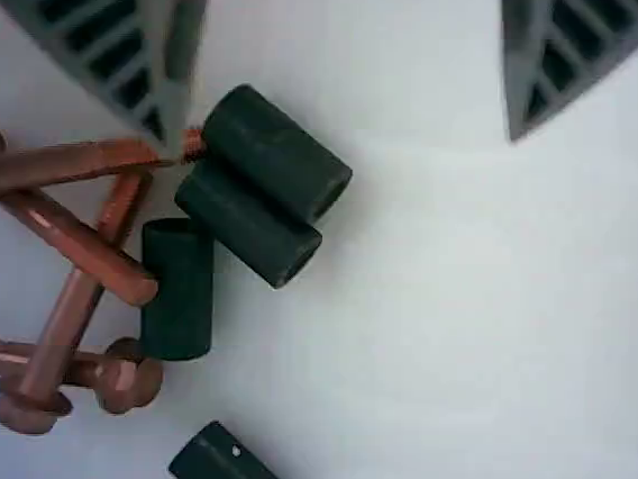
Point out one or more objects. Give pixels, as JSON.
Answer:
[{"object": "sleeves", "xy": [266, 188]}]

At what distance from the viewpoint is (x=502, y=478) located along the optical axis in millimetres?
189

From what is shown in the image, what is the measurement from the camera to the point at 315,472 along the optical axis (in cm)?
19.2

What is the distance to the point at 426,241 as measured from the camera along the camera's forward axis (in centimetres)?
18.4

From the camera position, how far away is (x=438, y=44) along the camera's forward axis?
177 mm

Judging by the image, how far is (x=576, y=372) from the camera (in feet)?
0.611

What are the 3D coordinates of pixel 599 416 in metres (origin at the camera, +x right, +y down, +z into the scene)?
(0.102, 0.064, 0.187)

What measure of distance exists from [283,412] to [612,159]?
0.149 m

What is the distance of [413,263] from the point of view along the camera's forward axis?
0.185 m

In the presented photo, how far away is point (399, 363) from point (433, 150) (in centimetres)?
7.8

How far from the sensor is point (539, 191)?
0.181 metres

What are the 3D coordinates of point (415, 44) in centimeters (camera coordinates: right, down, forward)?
(3.4, -6.8, 17.8)

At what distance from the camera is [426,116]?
0.590 ft

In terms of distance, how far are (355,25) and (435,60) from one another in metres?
0.030
